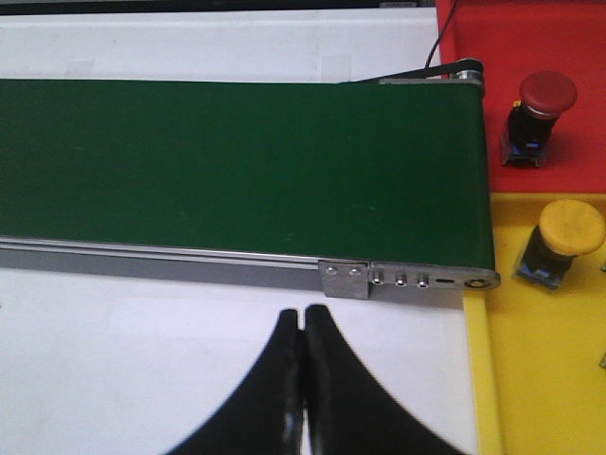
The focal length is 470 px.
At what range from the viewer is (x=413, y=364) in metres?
0.340

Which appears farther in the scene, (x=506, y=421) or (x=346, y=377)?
(x=506, y=421)

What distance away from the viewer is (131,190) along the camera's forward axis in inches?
13.80

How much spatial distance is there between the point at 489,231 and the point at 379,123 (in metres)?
0.112

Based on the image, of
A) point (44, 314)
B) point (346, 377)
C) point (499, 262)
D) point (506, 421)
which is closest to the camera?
point (346, 377)

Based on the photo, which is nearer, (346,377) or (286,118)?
(346,377)

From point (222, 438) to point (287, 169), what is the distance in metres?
0.288

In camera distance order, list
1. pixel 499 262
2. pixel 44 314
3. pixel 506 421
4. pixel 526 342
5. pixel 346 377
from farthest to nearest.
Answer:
pixel 44 314 > pixel 499 262 > pixel 526 342 > pixel 506 421 > pixel 346 377

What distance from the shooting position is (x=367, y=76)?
1.535 feet

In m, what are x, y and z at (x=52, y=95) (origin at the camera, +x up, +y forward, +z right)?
(0.104, 0.405, -0.213)

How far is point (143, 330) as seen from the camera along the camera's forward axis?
1.231 feet

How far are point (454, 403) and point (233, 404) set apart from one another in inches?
11.58

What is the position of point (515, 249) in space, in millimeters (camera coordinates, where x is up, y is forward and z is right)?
(-26, 367, 168)

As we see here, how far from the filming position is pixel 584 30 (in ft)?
1.506

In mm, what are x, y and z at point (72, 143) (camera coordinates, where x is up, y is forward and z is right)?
(58, 377, -182)

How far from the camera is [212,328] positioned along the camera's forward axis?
1.211 ft

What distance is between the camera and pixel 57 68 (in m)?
0.527

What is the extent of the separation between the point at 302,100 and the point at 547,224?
7.76 inches

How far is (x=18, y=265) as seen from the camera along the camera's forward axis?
16.47 inches

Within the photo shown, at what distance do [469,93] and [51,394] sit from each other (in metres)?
0.392

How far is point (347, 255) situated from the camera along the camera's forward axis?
1.008ft

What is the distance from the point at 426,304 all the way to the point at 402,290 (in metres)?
0.020

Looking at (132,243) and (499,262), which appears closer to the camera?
(132,243)
